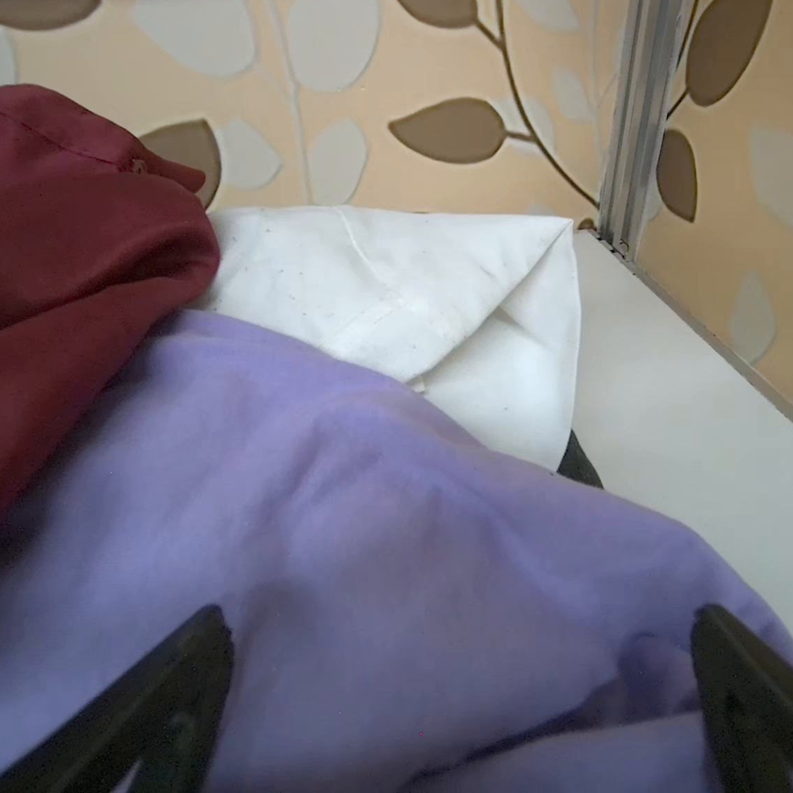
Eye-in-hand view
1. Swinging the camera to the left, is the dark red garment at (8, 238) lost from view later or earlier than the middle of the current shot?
later
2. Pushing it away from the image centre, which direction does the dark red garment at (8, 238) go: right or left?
left
